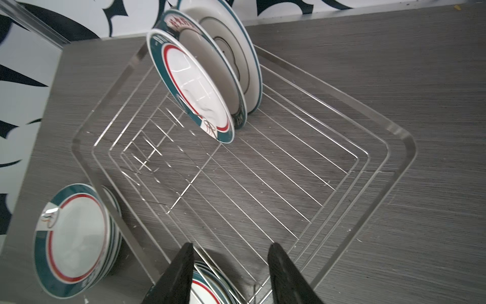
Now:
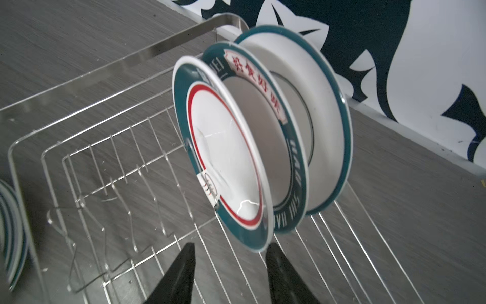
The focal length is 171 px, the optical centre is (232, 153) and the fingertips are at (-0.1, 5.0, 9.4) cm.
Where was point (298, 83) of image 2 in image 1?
[214, 14]
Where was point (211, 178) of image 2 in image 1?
[208, 120]
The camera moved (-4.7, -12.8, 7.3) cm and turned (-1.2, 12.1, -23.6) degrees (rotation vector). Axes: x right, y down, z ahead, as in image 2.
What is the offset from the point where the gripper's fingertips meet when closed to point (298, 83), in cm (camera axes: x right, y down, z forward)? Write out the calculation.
Same point in image 1: (214, 14)
Lens distortion: small, but non-square pixels can throw off triangulation
Depth by eye ≈ 13.0 cm
Right of the camera ≈ 5.1 cm
Down from the camera ≈ -5.0 cm
From the fingertips = (right, down, depth) - fingertips = (5.1, -5.0, 13.0) - (-0.1, 5.0, 9.4) = (5.2, -10.0, 3.6) cm
If I closed now, would that point be between the fingertips? no
